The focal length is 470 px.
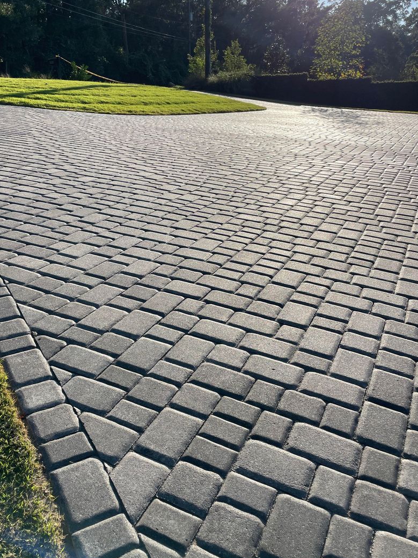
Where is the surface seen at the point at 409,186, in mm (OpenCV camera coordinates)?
(2985, -1376, 7052)

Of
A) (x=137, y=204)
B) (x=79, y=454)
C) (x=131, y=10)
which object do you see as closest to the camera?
(x=79, y=454)

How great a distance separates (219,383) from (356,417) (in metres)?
0.72

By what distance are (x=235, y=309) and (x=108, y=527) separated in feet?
5.89

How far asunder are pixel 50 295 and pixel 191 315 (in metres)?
1.09

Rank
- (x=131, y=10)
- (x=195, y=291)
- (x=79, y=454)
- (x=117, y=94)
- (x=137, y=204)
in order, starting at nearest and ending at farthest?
(x=79, y=454)
(x=195, y=291)
(x=137, y=204)
(x=117, y=94)
(x=131, y=10)

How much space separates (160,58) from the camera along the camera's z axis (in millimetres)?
52882

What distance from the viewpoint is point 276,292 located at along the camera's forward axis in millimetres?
3613

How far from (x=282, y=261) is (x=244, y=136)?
787cm

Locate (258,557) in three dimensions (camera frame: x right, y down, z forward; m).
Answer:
(0.18, 1.02, 1.75)

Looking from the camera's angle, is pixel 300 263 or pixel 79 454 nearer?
pixel 79 454

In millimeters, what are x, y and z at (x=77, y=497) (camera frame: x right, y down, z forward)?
(-537, 891, 1921)

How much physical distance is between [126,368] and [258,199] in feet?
12.6

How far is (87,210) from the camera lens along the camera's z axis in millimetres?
5359

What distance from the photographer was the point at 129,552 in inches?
68.4

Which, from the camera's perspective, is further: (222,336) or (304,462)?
(222,336)

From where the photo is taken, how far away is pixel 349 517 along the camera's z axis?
1920 mm

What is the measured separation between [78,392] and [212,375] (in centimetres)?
74

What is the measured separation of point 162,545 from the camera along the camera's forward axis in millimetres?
1770

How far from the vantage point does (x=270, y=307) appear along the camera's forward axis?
340 centimetres

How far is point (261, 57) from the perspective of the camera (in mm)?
57153

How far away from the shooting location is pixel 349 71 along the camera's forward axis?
95.5 ft

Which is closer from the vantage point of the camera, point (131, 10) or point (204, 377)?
point (204, 377)
